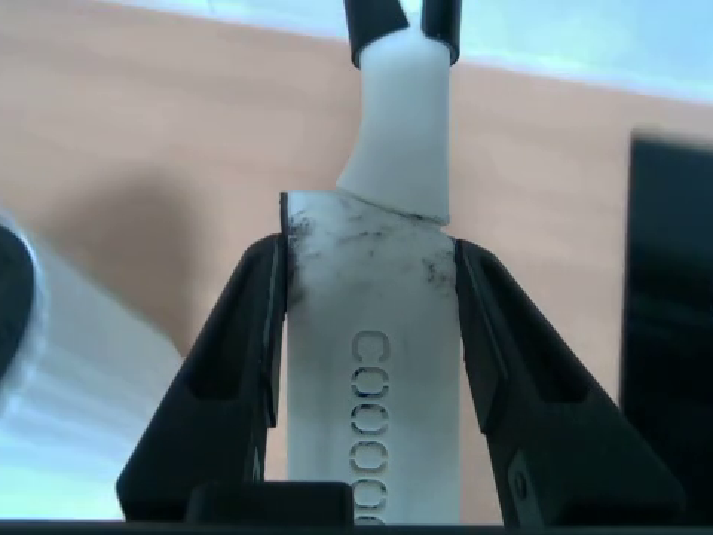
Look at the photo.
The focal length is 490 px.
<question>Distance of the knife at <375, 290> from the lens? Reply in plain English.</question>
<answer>I'd say 13.4 centimetres.</answer>
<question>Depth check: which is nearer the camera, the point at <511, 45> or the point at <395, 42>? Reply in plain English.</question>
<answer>The point at <395, 42> sits closer.</answer>
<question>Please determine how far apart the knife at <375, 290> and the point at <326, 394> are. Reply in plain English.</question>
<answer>Approximately 3.1 centimetres.</answer>
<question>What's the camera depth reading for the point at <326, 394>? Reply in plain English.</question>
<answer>Approximately 12.9 centimetres.</answer>
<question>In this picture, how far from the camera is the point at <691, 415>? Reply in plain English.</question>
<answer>I'd say 40.7 centimetres.</answer>
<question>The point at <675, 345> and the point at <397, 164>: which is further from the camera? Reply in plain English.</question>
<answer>It would be the point at <675, 345>.</answer>
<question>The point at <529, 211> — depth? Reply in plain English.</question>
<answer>Around 50.2 centimetres.</answer>
